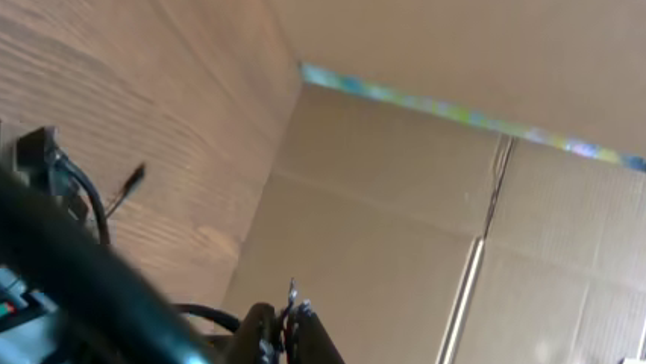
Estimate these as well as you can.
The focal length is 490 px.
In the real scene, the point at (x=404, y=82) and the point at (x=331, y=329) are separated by 19.3in, point to point.
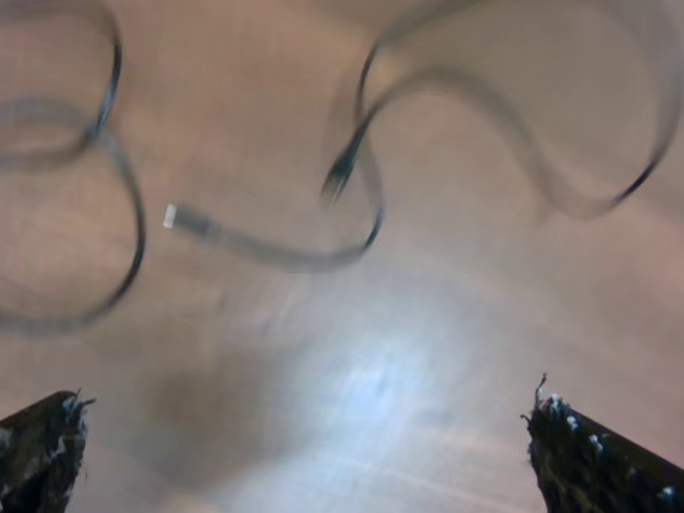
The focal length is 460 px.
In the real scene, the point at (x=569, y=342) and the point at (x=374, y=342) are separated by 6.2in, point to point.
